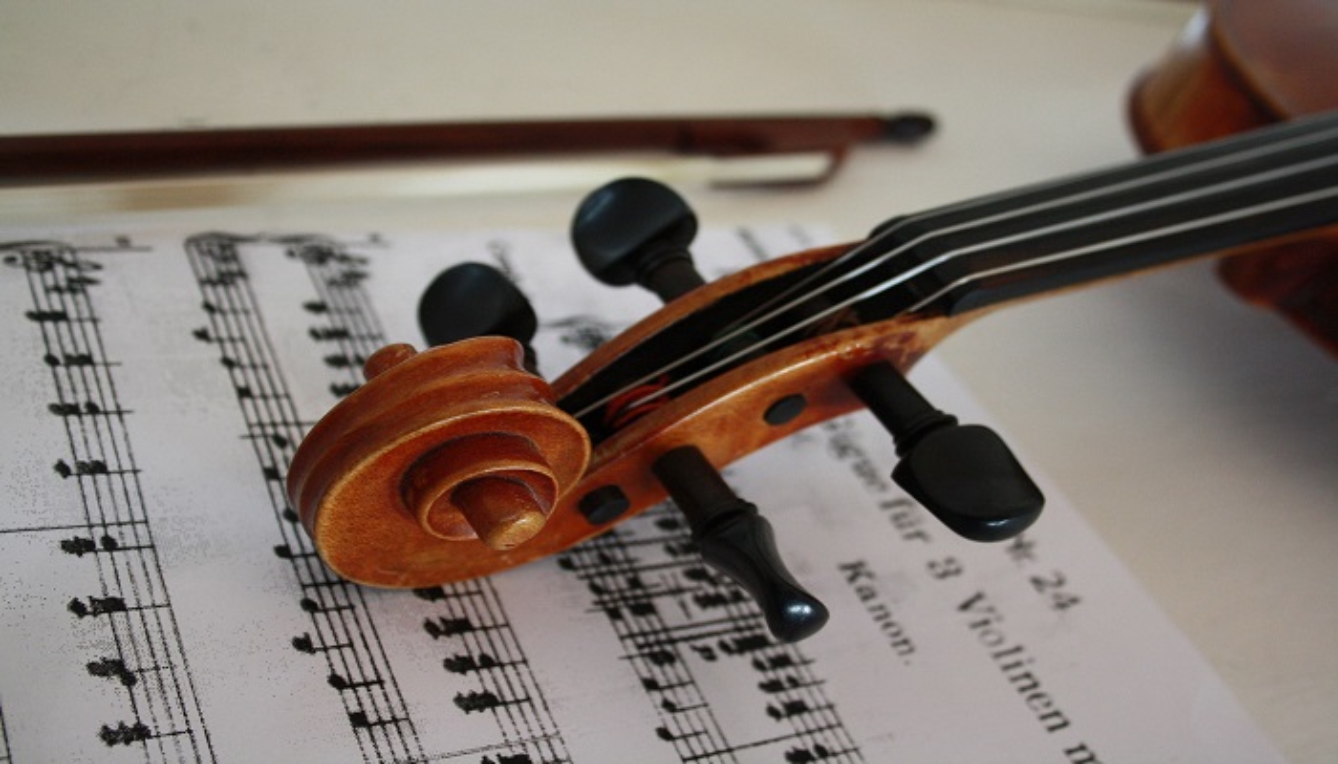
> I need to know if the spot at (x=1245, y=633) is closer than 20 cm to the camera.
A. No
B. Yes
A.
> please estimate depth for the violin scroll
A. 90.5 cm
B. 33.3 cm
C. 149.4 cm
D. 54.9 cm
B.
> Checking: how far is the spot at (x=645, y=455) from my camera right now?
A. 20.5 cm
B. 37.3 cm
B.
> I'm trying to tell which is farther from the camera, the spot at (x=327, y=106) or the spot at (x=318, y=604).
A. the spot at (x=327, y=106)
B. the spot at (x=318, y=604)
A.
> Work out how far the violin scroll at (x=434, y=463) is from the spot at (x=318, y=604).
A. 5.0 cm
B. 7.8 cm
A.
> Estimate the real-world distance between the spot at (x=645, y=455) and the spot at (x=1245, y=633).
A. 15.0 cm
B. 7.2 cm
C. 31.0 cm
A.
